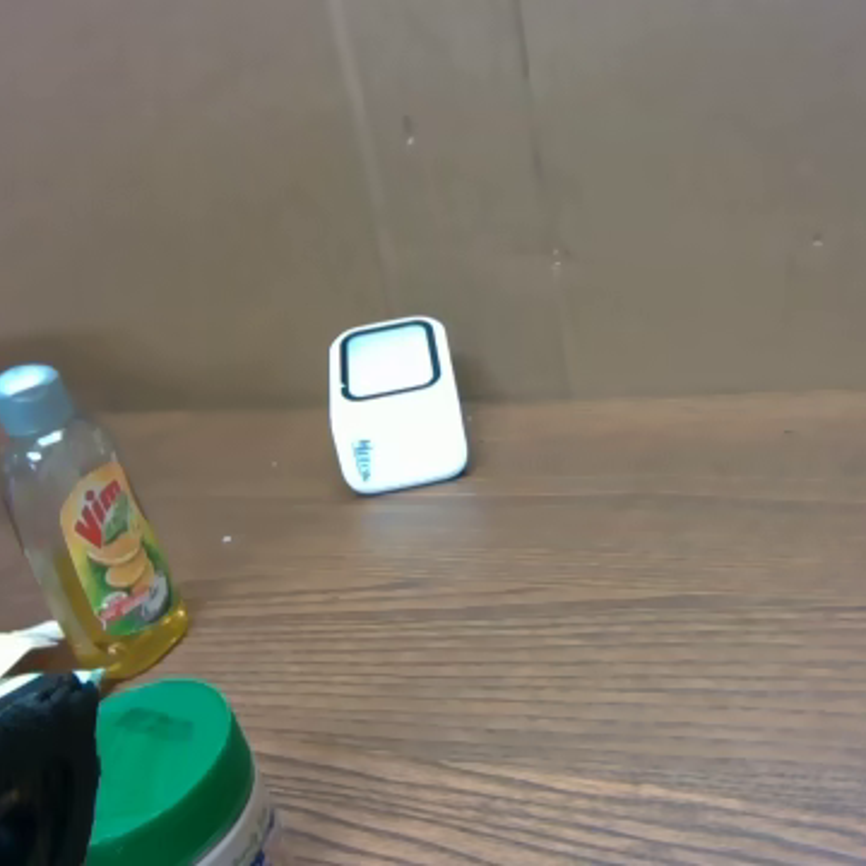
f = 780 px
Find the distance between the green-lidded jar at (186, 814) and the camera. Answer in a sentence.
That's 23 cm.
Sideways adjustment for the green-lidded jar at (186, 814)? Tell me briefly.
9 cm to the left, more or less.
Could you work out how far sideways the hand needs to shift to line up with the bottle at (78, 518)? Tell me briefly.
Roughly 21 cm to the left for the bottle at (78, 518).
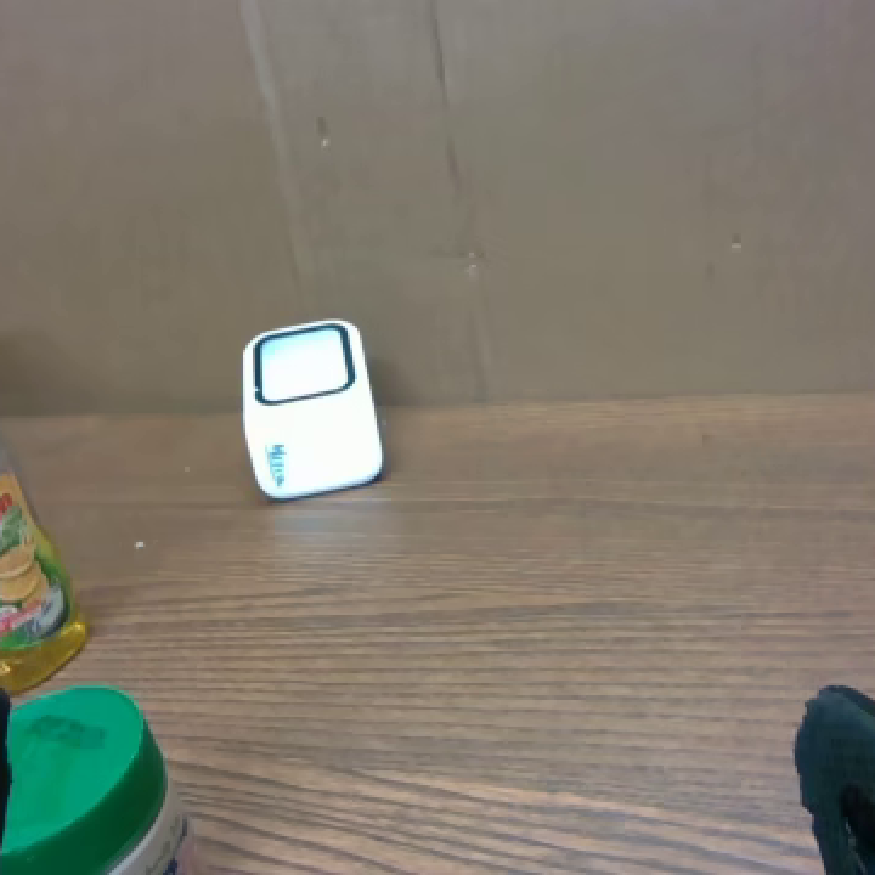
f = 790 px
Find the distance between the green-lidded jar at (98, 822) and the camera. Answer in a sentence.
That's 23 cm.
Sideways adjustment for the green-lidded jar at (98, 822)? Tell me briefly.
9 cm to the left, more or less.
